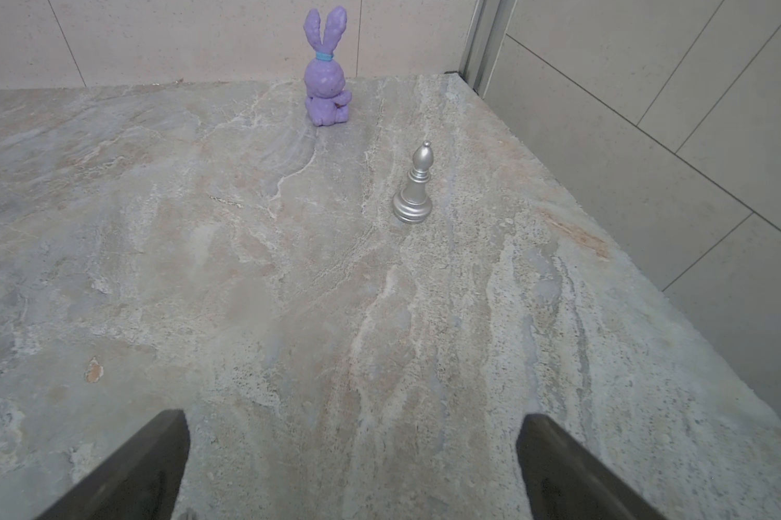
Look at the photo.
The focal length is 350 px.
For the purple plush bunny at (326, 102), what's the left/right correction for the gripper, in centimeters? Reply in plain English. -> Compared with the fingertips, the purple plush bunny at (326, 102) sits off to the side by 2.6 centimeters left.
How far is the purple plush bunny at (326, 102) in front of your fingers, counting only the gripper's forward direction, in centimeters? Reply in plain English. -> Ignoring sideways offset, the purple plush bunny at (326, 102) is ahead of the fingertips along the gripper's axis by 27.5 centimeters.
